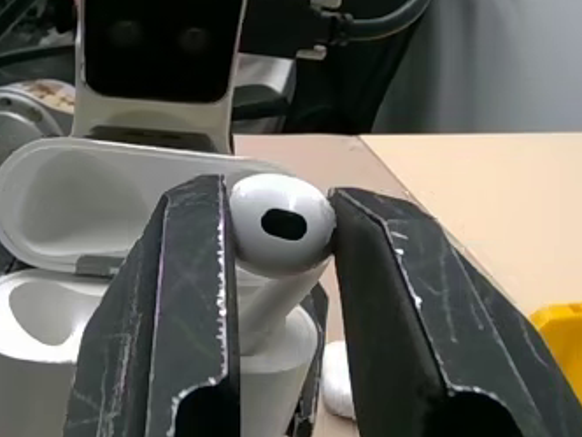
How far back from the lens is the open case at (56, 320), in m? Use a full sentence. The open case at (56, 320) lies at roughly 0.128 m from the camera.
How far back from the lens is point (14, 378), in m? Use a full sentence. Point (14, 378) lies at roughly 0.108 m from the camera.
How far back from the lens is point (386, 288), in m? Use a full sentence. Point (386, 288) lies at roughly 0.075 m from the camera.
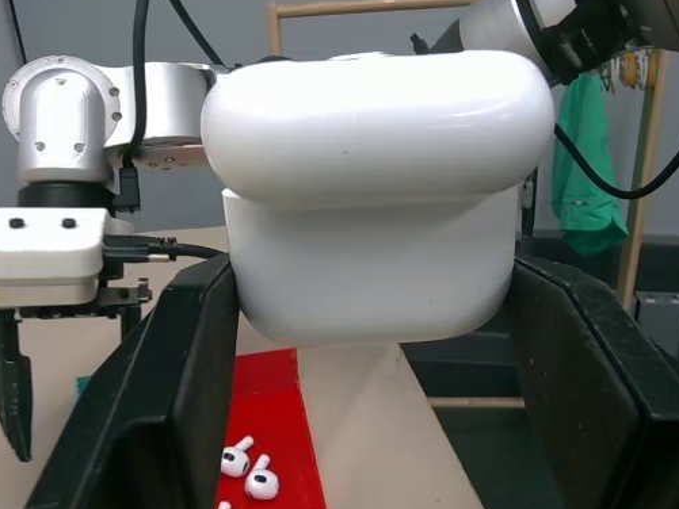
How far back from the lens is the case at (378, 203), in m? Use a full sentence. The case at (378, 203) lies at roughly 0.082 m from the camera.
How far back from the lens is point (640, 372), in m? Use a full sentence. Point (640, 372) lies at roughly 0.064 m from the camera.
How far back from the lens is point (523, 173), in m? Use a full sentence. Point (523, 173) lies at roughly 0.079 m from the camera.
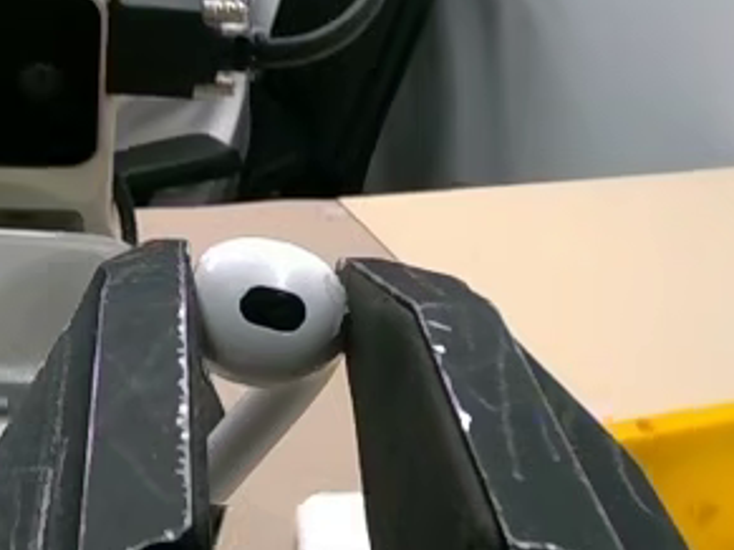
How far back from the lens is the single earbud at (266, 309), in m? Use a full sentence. The single earbud at (266, 309) lies at roughly 0.098 m from the camera.
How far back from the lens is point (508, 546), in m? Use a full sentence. Point (508, 546) lies at roughly 0.064 m from the camera.
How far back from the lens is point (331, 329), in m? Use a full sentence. Point (331, 329) lies at roughly 0.099 m from the camera.
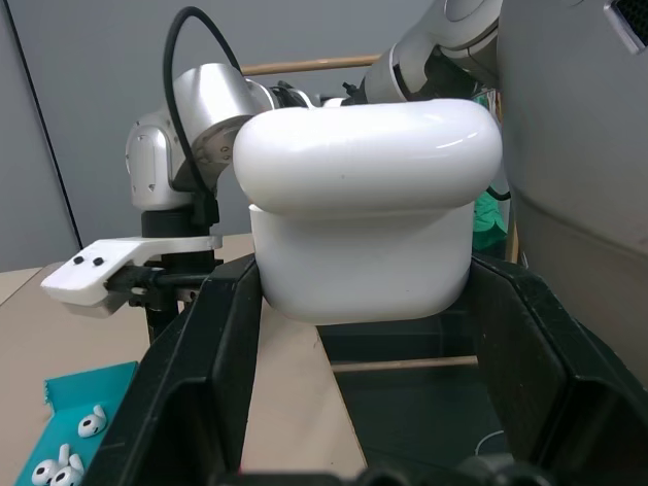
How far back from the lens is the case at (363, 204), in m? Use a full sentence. The case at (363, 204) lies at roughly 0.078 m from the camera.
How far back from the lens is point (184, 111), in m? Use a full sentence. Point (184, 111) lies at roughly 0.268 m from the camera.
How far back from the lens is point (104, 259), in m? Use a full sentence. Point (104, 259) lies at roughly 0.235 m from the camera.
